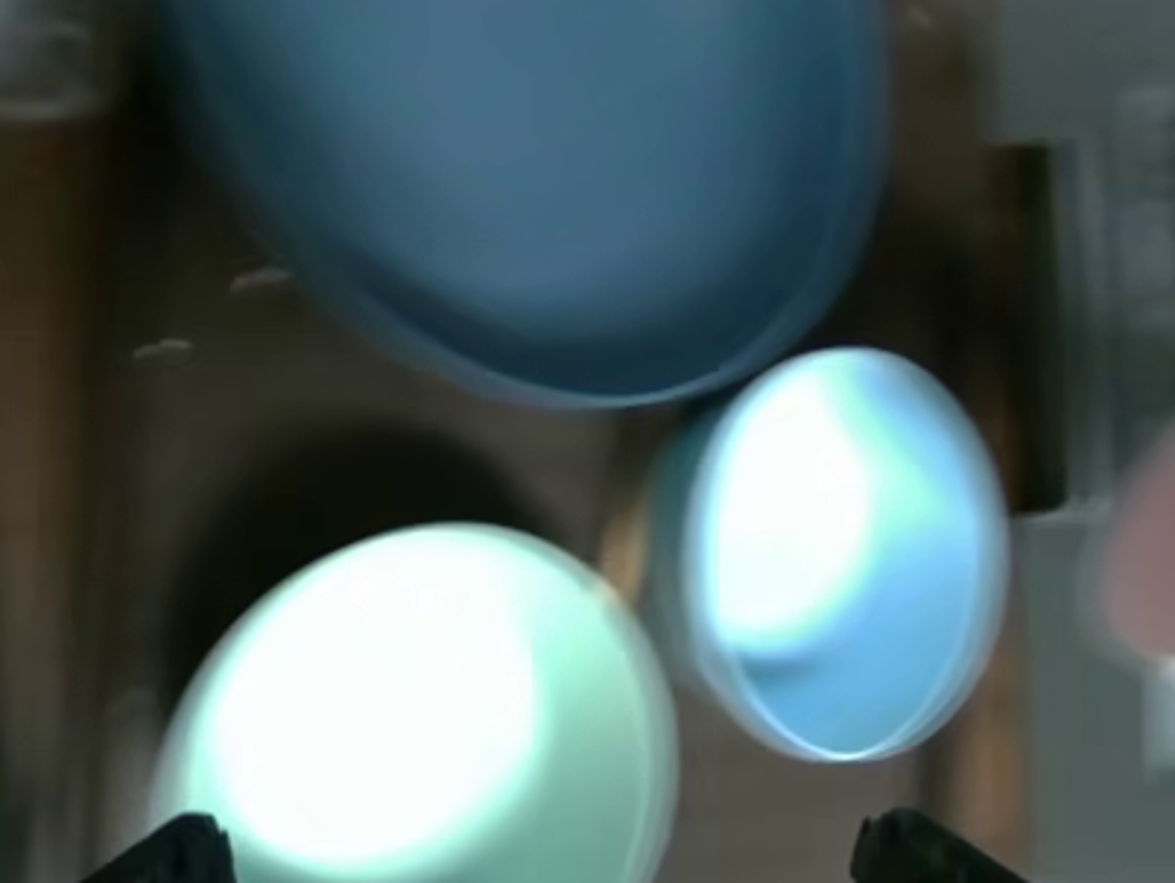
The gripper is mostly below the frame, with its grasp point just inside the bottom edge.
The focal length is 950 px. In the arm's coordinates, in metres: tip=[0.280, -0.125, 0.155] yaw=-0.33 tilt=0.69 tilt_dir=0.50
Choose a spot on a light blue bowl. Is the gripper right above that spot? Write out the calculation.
Light blue bowl: at (828, 565)
Where the gripper would land: (217, 679)
Gap right in the image ≈ 0.202 m
Gap up in the image ≈ 0.029 m
Image right, in the arm's axes = (cos(yaw), sin(yaw)) = (cos(-0.33), sin(-0.33)) = (0.946, -0.324)
Image up, in the arm's axes = (-sin(yaw), cos(yaw)) = (0.324, 0.946)
Move = gap right * image right + gap up * image up = 0.202 * (0.946, -0.324) + 0.029 * (0.324, 0.946) = (0.200, -0.038) m
Target = tip + move = (0.280, -0.125) + (0.200, -0.038) = (0.480, -0.163) m
Distance to move = sqrt(0.200^2 + (-0.038)^2) = 0.204 m
Lined up (within 0.02 m)? 0.204 >= 0.02, so no
